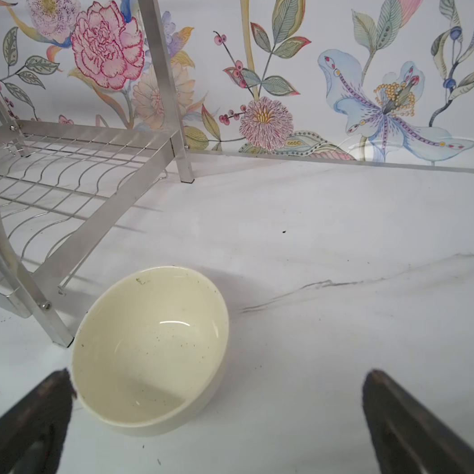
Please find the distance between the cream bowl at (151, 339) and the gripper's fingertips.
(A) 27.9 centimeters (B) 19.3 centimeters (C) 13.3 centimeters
(B) 19.3 centimeters

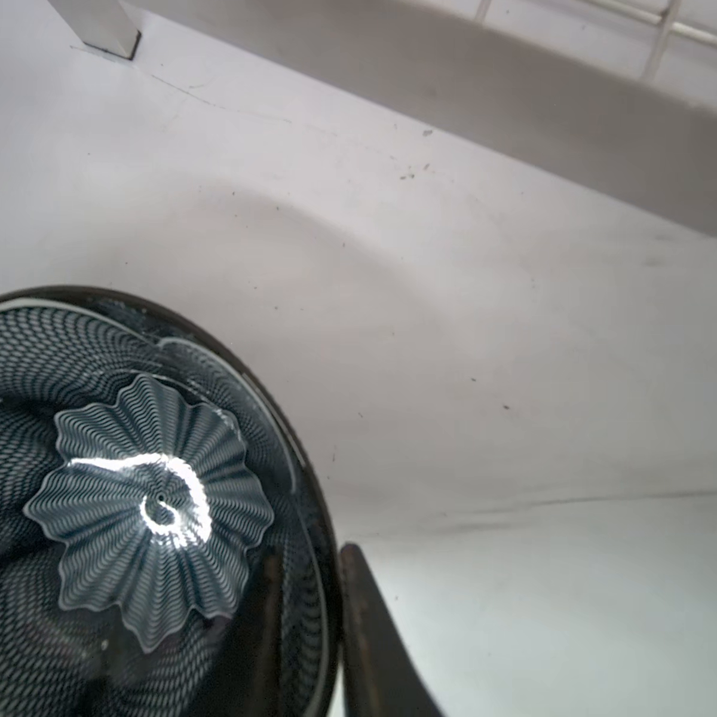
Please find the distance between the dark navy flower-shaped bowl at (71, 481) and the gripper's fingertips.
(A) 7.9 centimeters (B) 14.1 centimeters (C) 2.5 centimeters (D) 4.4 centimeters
(A) 7.9 centimeters

